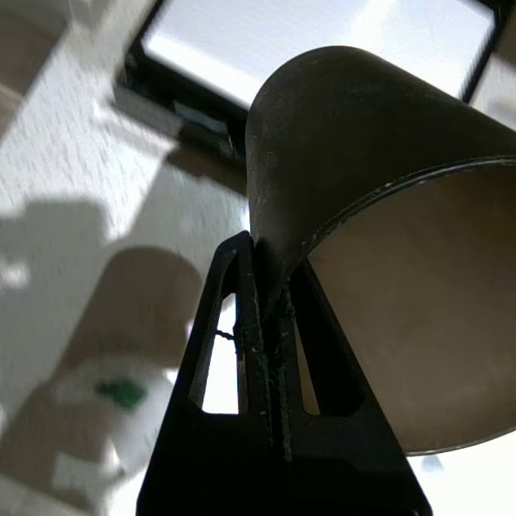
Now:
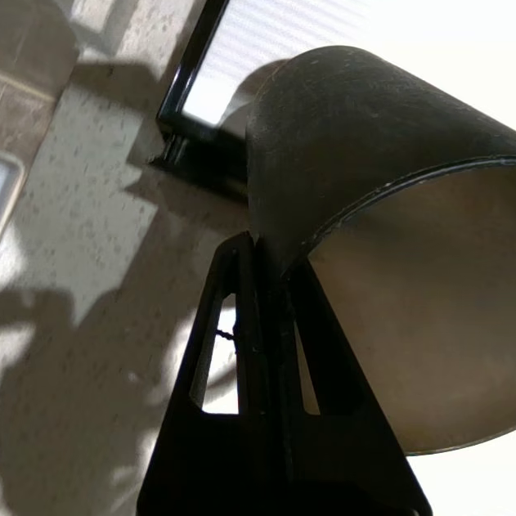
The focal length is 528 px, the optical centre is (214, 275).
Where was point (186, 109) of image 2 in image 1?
[142, 49]
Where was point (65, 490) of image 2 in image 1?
[19, 366]
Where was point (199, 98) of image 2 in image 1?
[152, 43]
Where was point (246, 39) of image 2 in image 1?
[187, 9]
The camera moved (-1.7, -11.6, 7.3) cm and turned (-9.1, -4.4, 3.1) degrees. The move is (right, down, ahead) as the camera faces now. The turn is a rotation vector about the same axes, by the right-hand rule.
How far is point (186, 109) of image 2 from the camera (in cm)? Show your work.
Same point in image 1: (142, 49)
Lens distortion: small
With the camera's turn undone = (142, 49) rotated by (9.1, 4.4, -3.1) degrees = (163, -52)
Parallax in y = -52 − 109 = -161 px
Pixels from centre = -52 − 275 = -327 px
Depth = (focal length × move down − pixels from centre × move ahead) ÷ parallax = (528 × (-11.6) − (-327) × 7.3) ÷ (-161) = (-6124.8 − (-2387.1)) ÷ (-161) = -3737.7 ÷ (-161) = 23.2 cm
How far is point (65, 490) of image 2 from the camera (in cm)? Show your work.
Same point in image 1: (19, 366)
Lens distortion: small
With the camera's turn undone = (19, 366) rotated by (9.1, 4.4, -3.1) degrees = (69, 289)
Parallax in y = 289 − 490 = -201 px
Pixels from centre = 289 − 275 = 14 px
Depth = (focal length × move down − pixels from centre × move ahead) ÷ parallax = (528 × (-11.6) − 14 × 7.3) ÷ (-201) = (-6124.8 − 102.2) ÷ (-201) = -6227 ÷ (-201) = 31.0 cm
